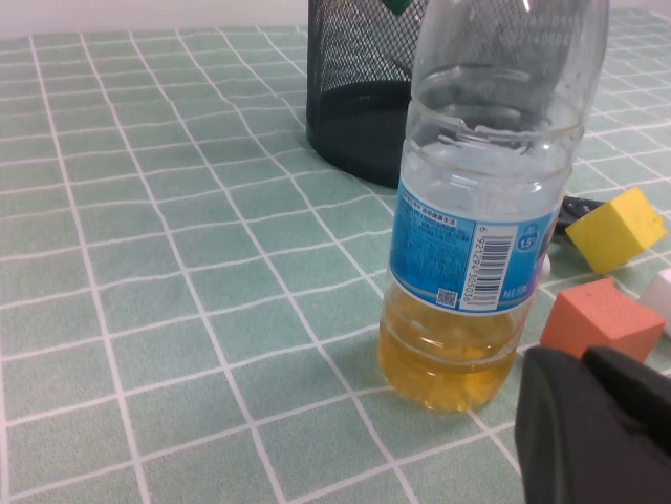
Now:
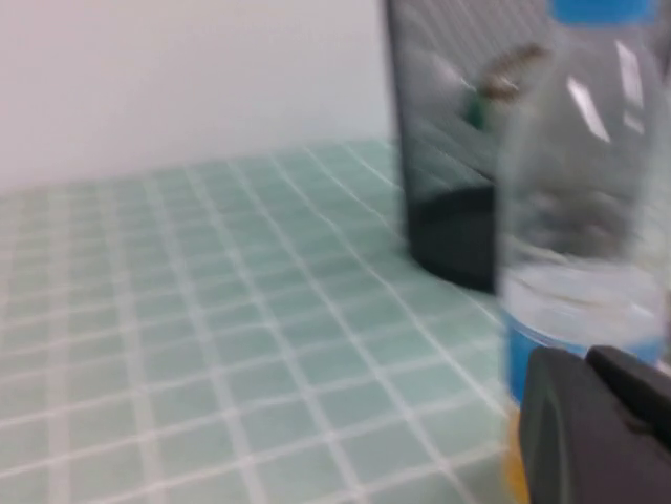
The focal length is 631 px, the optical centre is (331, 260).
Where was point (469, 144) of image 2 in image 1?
[383, 27]
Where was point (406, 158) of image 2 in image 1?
[316, 35]
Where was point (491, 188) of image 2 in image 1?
[403, 82]
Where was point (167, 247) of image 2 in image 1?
[44, 115]
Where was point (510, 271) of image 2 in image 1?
[411, 142]
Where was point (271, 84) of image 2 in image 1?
out of view
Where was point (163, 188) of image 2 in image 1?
[43, 51]
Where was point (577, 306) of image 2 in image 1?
[476, 181]
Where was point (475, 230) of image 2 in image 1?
[382, 123]
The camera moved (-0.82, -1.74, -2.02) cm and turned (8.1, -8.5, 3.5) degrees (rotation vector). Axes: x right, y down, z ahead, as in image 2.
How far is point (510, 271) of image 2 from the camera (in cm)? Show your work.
Match in image 1: (411, 142)
Lens distortion: small
Without the rotation = (411, 142) rotated by (-8.1, 8.5, -3.5) degrees = (502, 223)
Disparity in y = 223 - 271 = -48 px
Pixels from centre = 223 - 260 = -37 px
Depth = (focal length * move down - pixels from centre * move ahead) / disparity = (631 * (-1.74) - (-37) * (-2.02)) / (-48) = (-1097.94 - 74.74) / (-48) = -1172.68 / (-48) = 24.4 cm
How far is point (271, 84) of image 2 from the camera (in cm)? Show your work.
Match in image 1: out of view, so can't triangulate
Depth by eye: about 75.0 cm
